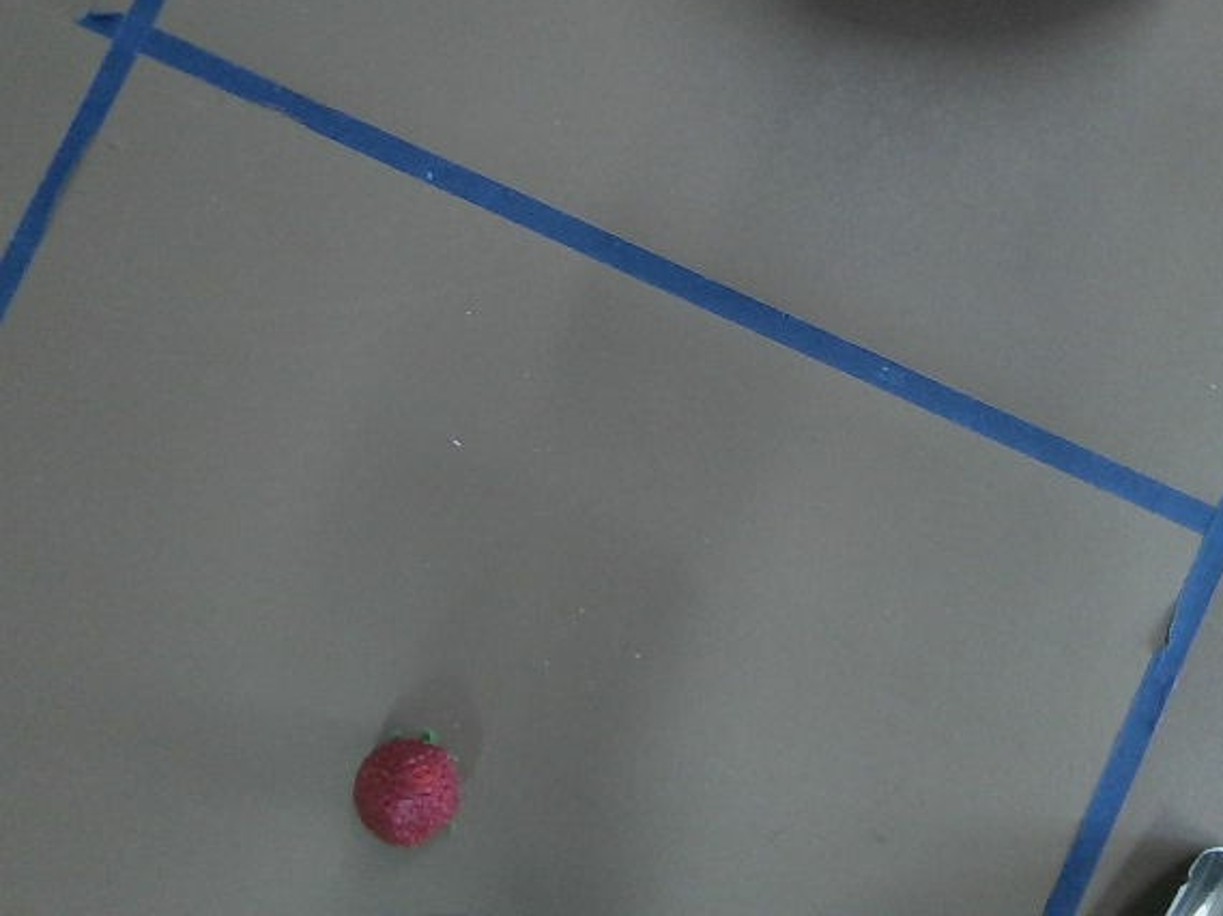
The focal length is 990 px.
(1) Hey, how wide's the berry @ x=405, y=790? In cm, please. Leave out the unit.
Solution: 3.2
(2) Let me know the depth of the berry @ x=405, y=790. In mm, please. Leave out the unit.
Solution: 293
